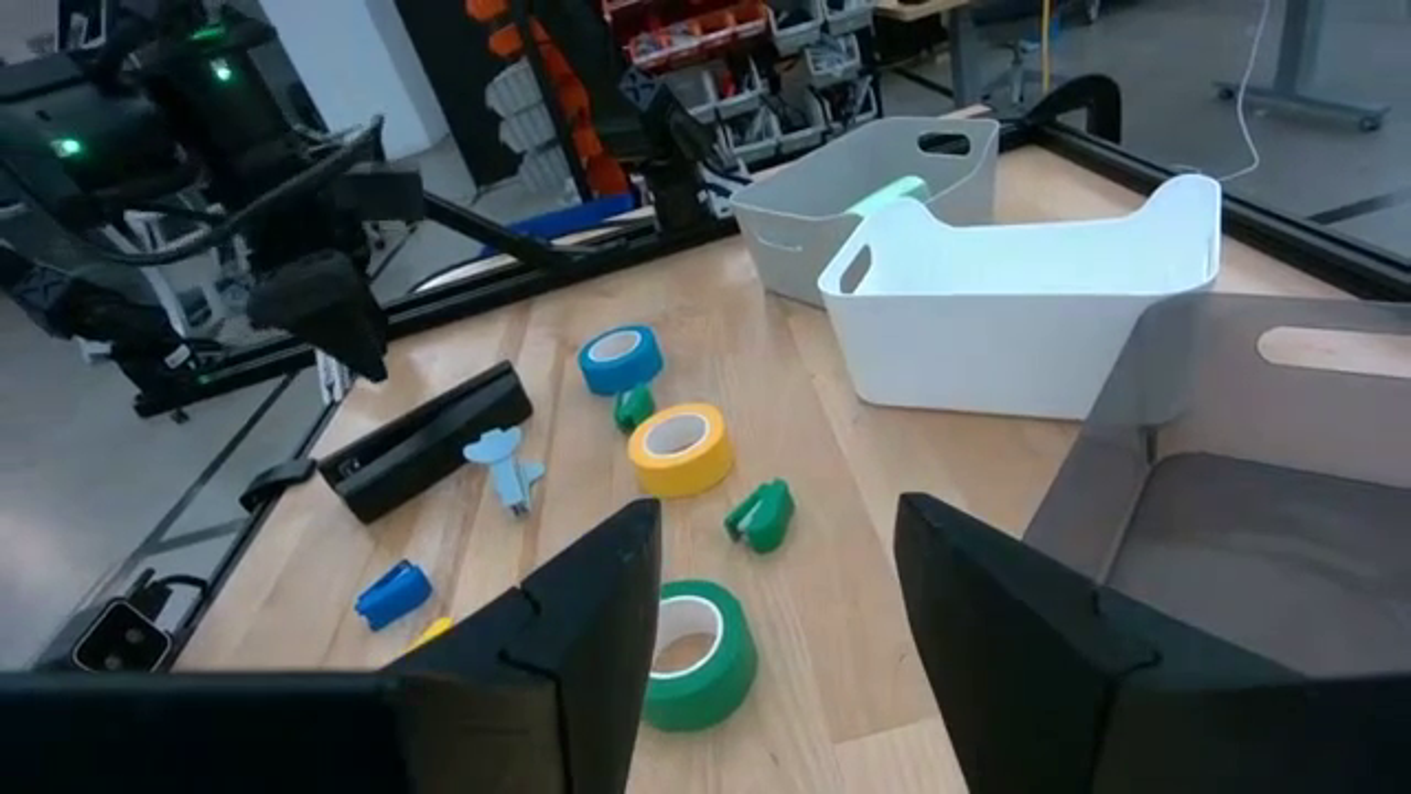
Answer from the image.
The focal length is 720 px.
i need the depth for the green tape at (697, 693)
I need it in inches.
The depth is 11.2 in.
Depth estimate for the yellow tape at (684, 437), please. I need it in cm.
That's 45.3 cm.
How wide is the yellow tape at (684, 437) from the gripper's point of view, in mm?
Looks like 57 mm.
